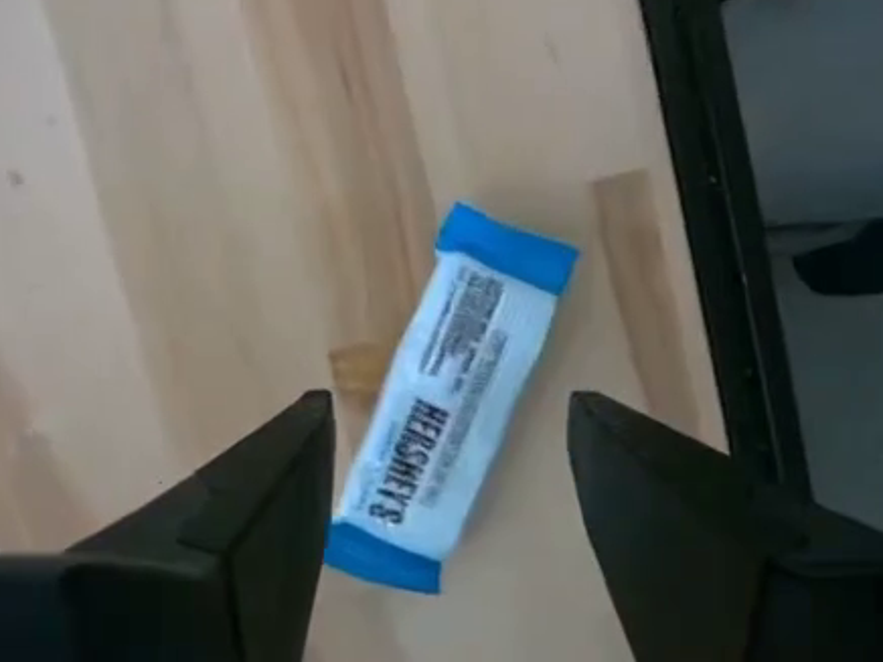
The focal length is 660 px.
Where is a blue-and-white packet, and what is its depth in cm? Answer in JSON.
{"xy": [452, 426], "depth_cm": 15.3}
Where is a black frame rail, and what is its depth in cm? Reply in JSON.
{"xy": [709, 237], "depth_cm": 16.8}
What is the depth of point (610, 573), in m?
0.090
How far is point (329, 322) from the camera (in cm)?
16.1
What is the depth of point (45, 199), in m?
0.153
